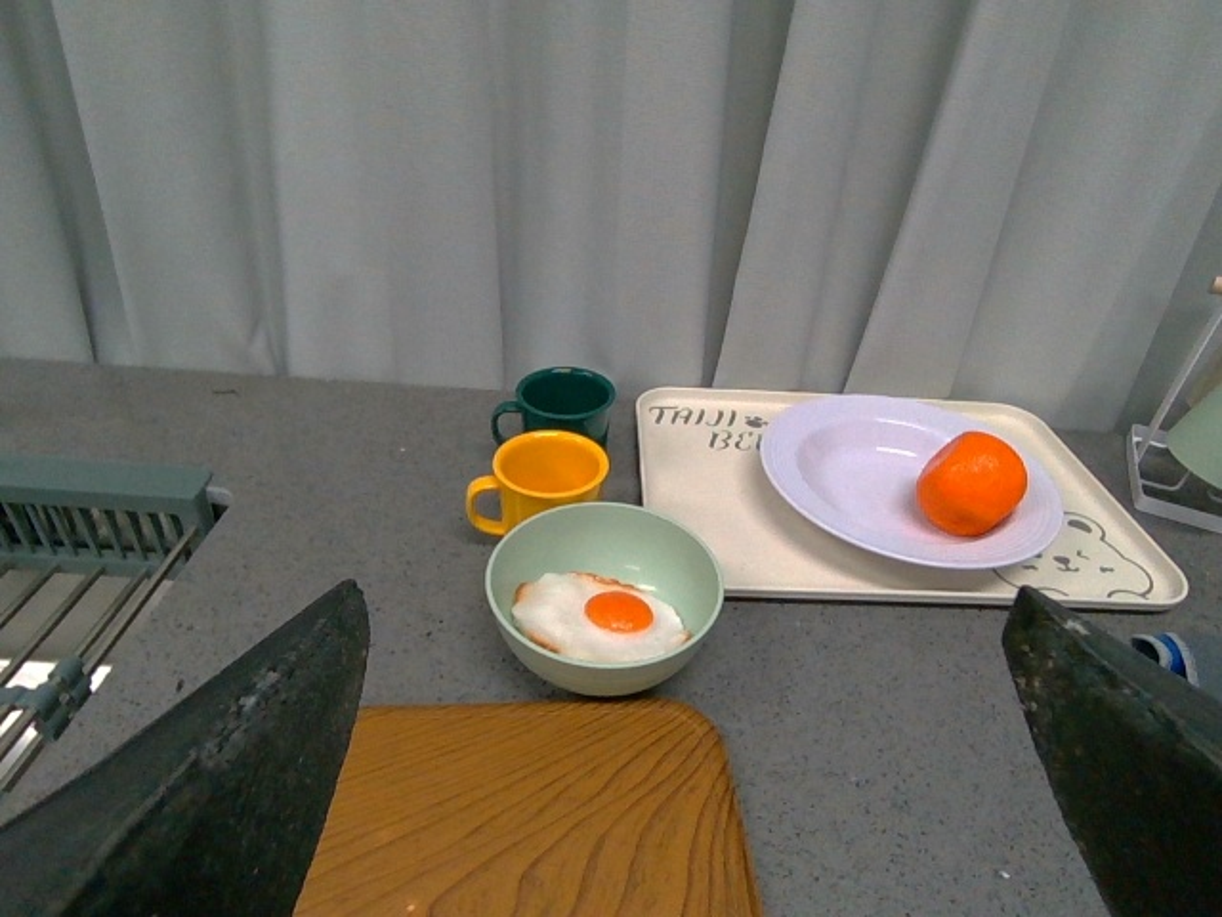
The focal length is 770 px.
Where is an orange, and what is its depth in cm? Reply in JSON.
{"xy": [974, 482], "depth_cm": 53.3}
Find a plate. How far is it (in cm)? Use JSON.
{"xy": [846, 457], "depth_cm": 65.9}
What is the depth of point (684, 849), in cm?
34.7
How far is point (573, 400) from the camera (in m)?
0.615
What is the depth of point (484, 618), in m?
0.477
